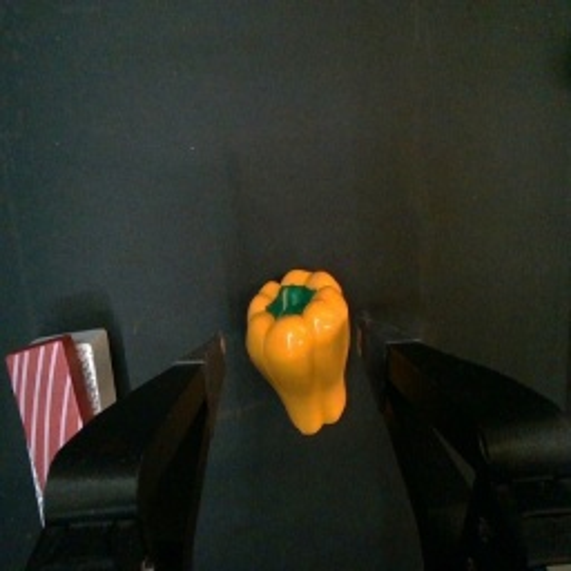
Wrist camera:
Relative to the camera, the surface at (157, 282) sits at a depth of 18.1 centimetres.
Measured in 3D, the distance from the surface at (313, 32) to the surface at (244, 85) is 4.0 centimetres.
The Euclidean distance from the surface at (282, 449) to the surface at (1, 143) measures 18.4 centimetres.
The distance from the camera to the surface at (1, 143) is 16.5 centimetres.
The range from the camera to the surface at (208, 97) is 17.1 centimetres.
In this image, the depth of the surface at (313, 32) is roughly 17.2 centimetres.
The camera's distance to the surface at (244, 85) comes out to 17.2 centimetres.
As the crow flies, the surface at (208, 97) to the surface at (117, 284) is 8.5 centimetres.
